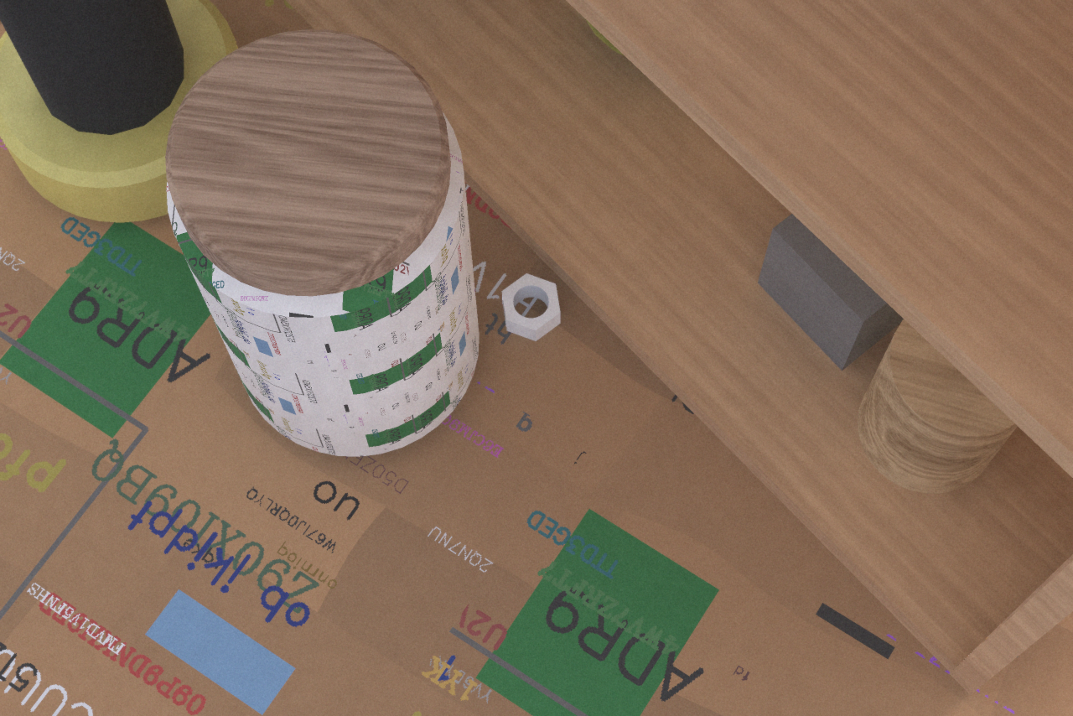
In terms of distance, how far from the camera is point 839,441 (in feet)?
1.906

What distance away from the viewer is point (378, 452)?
0.582 m

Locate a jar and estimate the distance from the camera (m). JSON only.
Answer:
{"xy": [329, 237], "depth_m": 0.458}

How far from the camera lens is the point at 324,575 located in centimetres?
57.4

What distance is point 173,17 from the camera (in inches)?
24.22

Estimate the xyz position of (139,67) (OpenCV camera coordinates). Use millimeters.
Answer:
(-133, -97, 572)

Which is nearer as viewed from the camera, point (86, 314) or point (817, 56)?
point (817, 56)

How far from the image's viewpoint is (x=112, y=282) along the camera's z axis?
61.5 centimetres

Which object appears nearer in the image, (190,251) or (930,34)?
(930,34)

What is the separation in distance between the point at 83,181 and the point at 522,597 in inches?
8.25

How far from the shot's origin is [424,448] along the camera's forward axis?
591 mm

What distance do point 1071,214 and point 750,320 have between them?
0.627ft

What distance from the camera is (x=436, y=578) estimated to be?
0.573m

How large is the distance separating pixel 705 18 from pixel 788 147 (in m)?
0.042

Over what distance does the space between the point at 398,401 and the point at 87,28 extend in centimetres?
15.3

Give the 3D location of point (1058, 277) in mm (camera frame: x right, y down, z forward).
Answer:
(125, -19, 410)

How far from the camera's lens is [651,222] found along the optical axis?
612 mm

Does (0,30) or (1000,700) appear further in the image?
(0,30)
